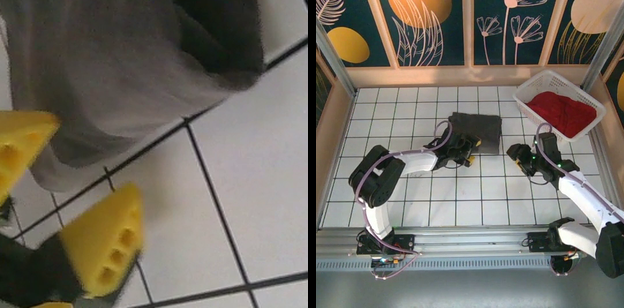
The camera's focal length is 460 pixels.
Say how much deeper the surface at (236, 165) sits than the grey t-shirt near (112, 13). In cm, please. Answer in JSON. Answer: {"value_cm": 4.2}
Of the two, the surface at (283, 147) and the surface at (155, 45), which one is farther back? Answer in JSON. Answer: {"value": "surface at (283, 147)"}
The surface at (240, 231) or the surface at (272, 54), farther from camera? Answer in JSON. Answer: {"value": "surface at (240, 231)"}
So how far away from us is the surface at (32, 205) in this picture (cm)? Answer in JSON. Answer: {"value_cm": 46.3}
